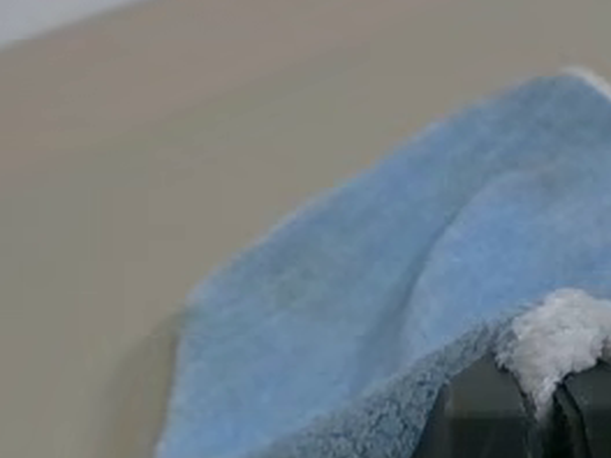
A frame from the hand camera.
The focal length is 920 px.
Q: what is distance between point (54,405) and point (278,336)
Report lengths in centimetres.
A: Around 8.1cm, point to point.
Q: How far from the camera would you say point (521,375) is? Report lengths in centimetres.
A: Close to 8.5cm.
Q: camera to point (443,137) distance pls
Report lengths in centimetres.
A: It's 41.8cm away.
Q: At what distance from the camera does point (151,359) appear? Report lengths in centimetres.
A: I'd say 34.2cm.
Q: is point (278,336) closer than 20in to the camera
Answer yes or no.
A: Yes.
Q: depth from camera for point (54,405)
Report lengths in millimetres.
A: Estimated at 332mm.
